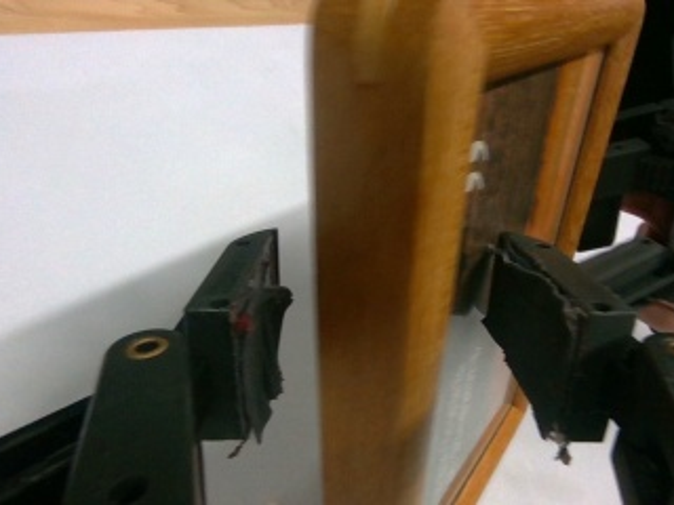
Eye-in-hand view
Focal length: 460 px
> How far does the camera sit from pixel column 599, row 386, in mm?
76 millimeters
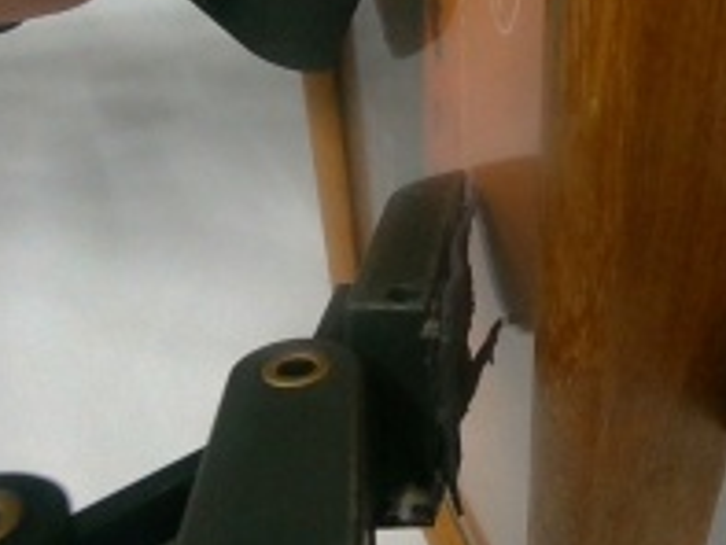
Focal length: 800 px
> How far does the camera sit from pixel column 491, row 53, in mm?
75 millimeters
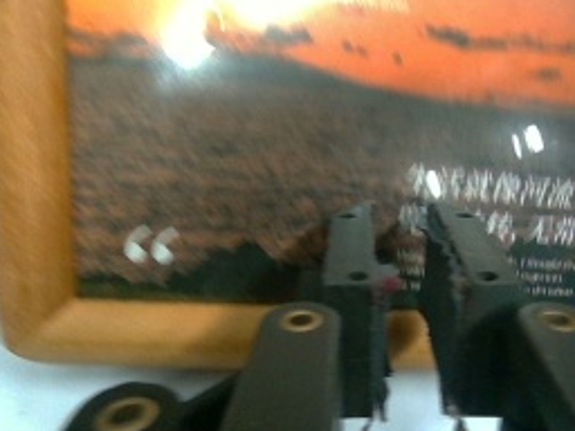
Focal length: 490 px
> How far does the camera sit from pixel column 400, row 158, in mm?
138 millimeters
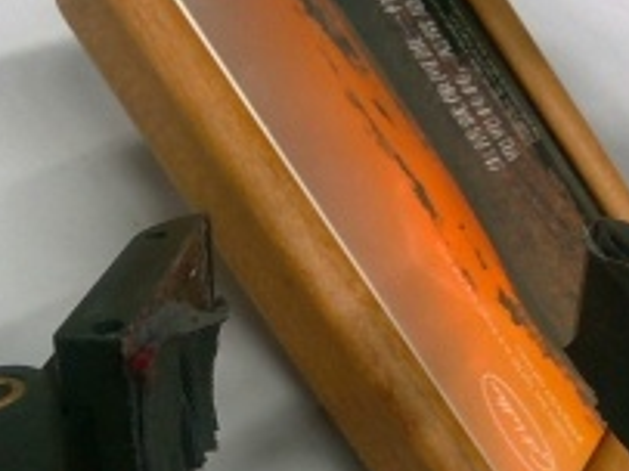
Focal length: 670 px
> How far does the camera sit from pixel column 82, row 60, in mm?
196 millimeters
